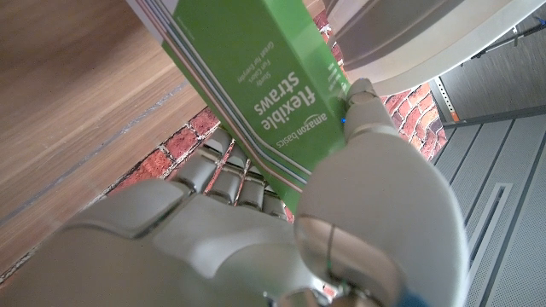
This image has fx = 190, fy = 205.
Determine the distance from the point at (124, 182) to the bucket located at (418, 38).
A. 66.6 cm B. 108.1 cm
A.
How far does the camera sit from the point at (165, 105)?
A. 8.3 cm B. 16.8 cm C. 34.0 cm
C.
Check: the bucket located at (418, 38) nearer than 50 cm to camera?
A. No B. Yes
B.
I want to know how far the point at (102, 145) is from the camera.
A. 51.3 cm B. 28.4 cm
B.
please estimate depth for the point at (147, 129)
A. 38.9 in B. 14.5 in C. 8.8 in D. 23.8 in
B.
